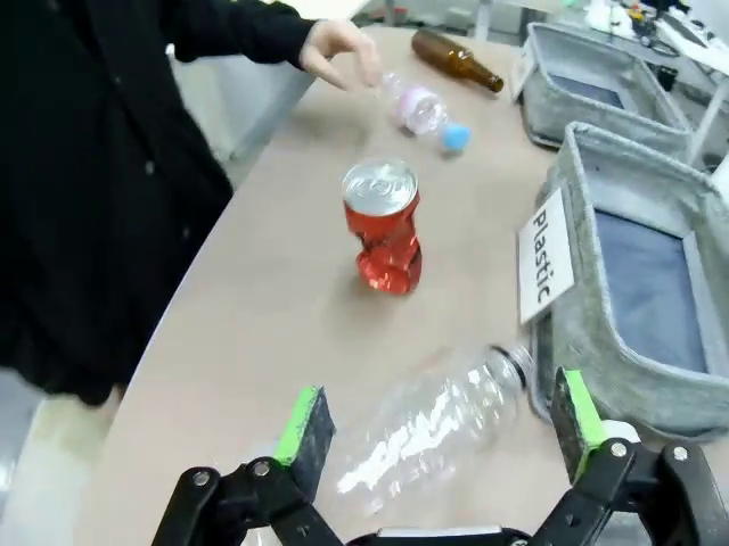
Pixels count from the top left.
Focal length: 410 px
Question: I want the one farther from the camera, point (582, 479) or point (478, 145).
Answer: point (478, 145)

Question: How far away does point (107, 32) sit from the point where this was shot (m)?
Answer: 0.283 metres

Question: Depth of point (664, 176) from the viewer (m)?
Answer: 0.376 metres

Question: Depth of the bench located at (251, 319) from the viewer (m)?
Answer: 0.355 metres

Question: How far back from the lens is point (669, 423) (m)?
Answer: 0.224 metres

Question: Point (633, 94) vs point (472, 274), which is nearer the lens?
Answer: point (472, 274)

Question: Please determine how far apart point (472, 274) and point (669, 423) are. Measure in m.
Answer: 0.220 metres

